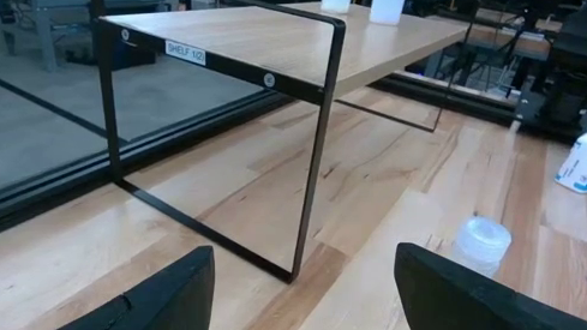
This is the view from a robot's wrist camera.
| fingertip plane to the small translucent bottle seen at (483, 243) | 14.0 cm |
| left/right shift for the small translucent bottle seen at (483, 243) | 13.5 cm right |
